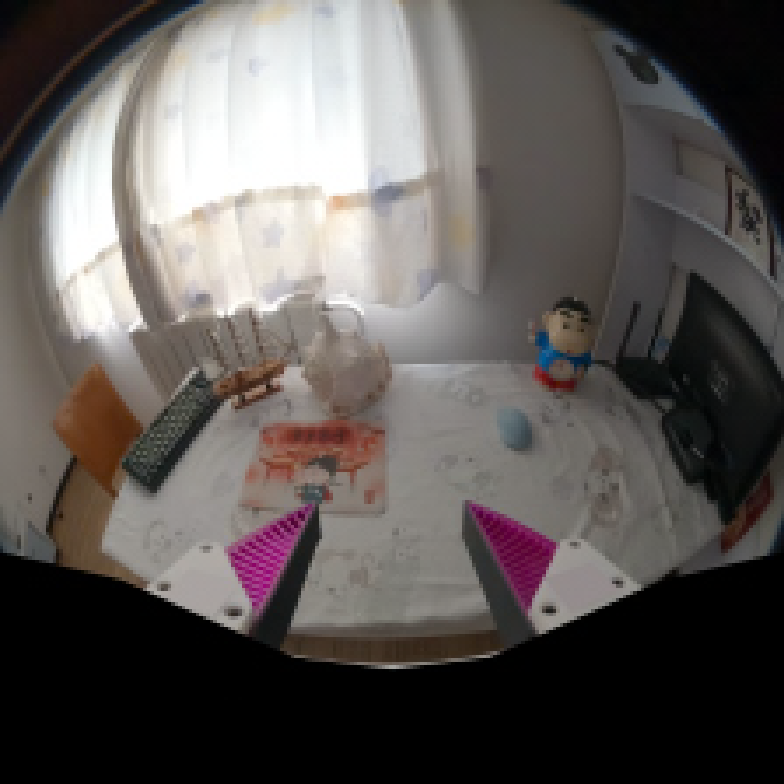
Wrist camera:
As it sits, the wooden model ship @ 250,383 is 8.3 centimeters tall.
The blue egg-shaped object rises 2.9 centimeters from the table.
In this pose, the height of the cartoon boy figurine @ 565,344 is 21.0 centimeters.
